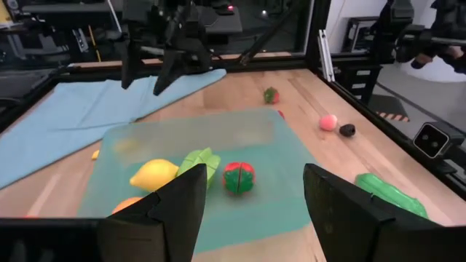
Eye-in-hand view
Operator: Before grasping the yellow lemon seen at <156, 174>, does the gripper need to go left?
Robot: Yes.
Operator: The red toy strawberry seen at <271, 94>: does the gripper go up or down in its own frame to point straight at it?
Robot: down
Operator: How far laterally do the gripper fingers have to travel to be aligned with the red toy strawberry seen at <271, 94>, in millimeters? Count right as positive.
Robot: +67
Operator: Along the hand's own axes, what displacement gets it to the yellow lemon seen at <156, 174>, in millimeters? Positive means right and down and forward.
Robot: -112, +97, +169
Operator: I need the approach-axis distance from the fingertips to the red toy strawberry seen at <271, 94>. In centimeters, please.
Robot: 42.0
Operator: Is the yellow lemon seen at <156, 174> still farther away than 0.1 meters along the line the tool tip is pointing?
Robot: Yes.
